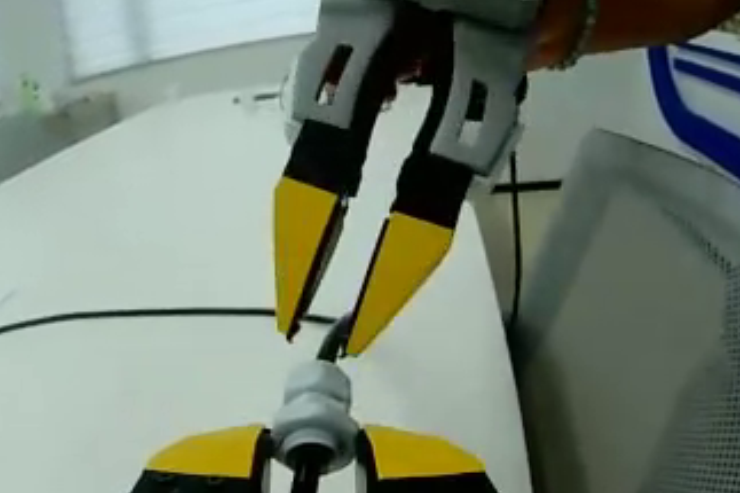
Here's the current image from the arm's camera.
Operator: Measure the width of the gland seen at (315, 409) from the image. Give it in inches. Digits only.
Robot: 0.7
